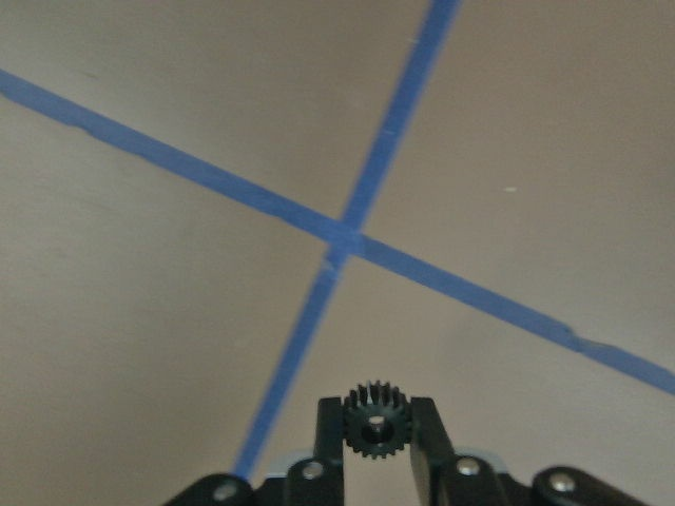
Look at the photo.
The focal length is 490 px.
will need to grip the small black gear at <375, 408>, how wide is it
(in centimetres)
Best guess: 1.9 centimetres.
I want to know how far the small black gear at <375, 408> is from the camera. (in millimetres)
Maybe 140 millimetres.
